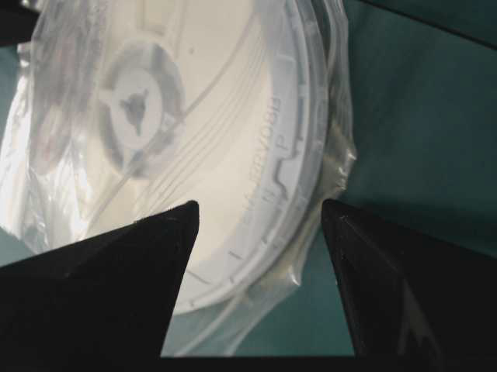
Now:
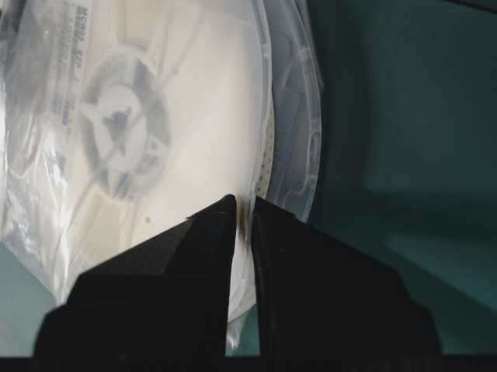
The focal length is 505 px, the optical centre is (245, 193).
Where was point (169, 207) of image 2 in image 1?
[215, 227]
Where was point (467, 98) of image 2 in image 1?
out of view
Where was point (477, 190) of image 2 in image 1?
out of view
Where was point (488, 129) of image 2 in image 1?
out of view
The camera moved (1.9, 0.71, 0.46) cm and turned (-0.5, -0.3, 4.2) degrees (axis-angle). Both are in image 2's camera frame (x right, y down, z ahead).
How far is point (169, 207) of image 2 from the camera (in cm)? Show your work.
In image 1: (215, 227)
Lens distortion: small
Corrected for the turn = (215, 227) rotated by (0.5, 0.3, -4.2) degrees = (220, 225)
Disparity in x = 220 - 169 = 51 px
Pixels from centre = 220 - 245 = -25 px
Depth = (focal length * move right - pixels from centre * move ahead) / disparity = (505 * 1.9 - (-25) * 0.46) / 51 = (959.5 - (-11.5)) / 51 = 971 / 51 = 19.0 cm
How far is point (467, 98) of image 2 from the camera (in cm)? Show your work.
In image 1: out of view, so can't triangulate
Depth ~ 12.8 cm
